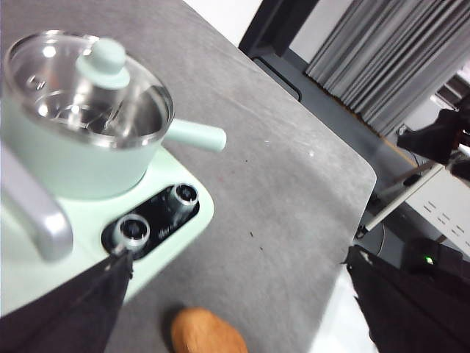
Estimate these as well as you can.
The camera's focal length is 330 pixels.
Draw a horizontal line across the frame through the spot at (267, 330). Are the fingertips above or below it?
Above.
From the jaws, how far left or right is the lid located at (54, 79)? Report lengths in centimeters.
Left 17.9 centimeters.
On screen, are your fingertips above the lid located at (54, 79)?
No.
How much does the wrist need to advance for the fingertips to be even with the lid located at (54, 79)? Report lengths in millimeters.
229 millimeters.
